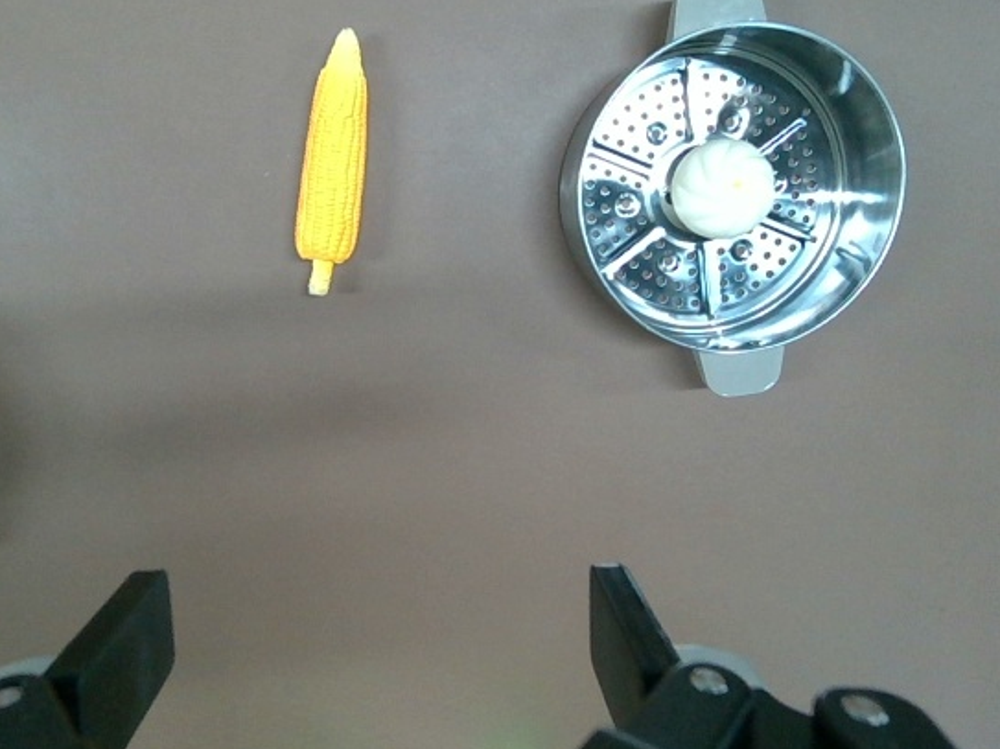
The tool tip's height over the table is 448 millimetres.
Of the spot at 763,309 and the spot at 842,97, the spot at 842,97 is higher.
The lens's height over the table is 599 millimetres.
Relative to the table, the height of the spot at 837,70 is 58 millimetres.
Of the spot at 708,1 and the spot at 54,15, the spot at 54,15 is lower.
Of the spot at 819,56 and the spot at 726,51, the spot at 819,56 is higher.
